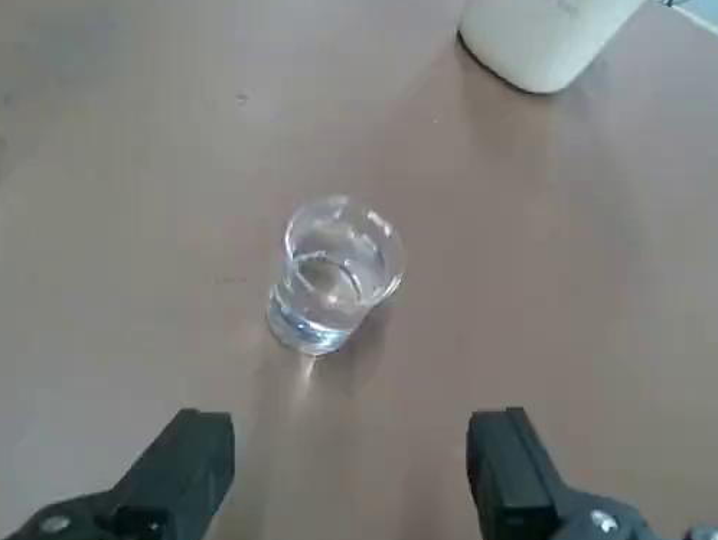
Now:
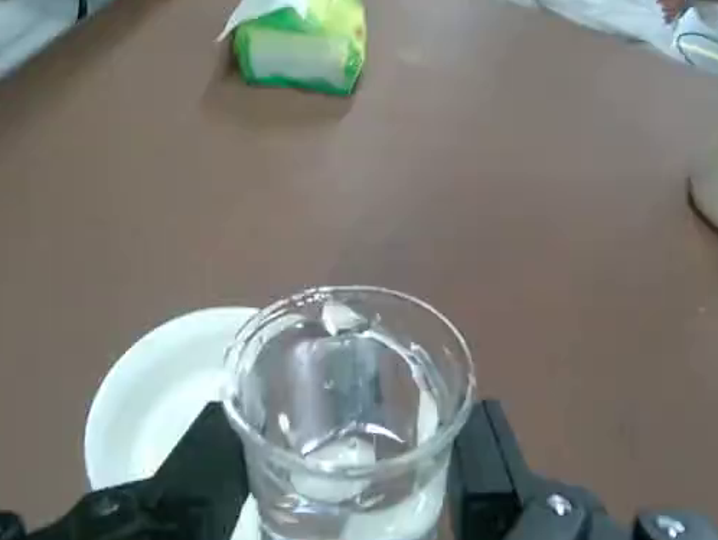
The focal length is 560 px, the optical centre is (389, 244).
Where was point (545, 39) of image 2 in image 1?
out of view
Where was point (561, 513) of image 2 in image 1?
on the gripper
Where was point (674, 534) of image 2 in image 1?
on the gripper
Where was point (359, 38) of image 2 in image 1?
out of view
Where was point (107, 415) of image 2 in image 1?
out of view
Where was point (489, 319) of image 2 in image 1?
[198, 106]
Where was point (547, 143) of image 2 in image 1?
out of view
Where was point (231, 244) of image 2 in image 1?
out of view
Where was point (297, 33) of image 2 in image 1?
out of view
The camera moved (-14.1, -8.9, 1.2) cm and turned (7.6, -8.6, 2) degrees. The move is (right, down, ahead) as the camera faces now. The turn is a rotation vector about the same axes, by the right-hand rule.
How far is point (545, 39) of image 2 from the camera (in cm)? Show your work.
Match in image 1: out of view, so can't triangulate
Depth by eye ≈ 66.3 cm
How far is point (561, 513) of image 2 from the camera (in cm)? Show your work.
Match in image 1: it moves with the camera, so can't triangulate
Depth by eye ≈ 9.5 cm
